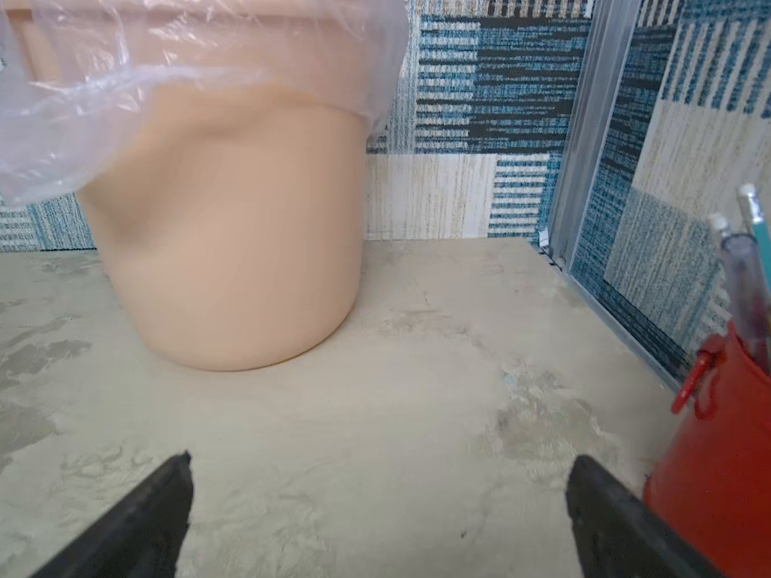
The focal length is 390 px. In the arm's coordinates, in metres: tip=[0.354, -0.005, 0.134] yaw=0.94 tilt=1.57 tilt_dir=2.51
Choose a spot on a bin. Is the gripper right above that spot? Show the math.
Bin: at (225, 204)
Spot straight below the gripper: below the picture
Error right in the picture ~ -0.093 m
Error up in the picture ~ 0.166 m
Picture right, in the arm's axes = (cos(yaw), sin(yaw)) = (cos(0.94), sin(0.94)) = (0.590, 0.808)
Picture up, in the arm's axes = (-sin(yaw), cos(yaw)) = (-0.808, 0.590)
Move = error right * picture right + error up * picture up = -0.093 * (0.590, 0.808) + 0.166 * (-0.808, 0.590) = (-0.189, 0.023) m
Target = tip + move = (0.354, -0.005) + (-0.189, 0.023) = (0.165, 0.018) m
Length of the move = sqrt((-0.189)**2 + 0.023**2) = 0.190 m
Lined up (within 0.02 m)? 0.190 >= 0.02, so no
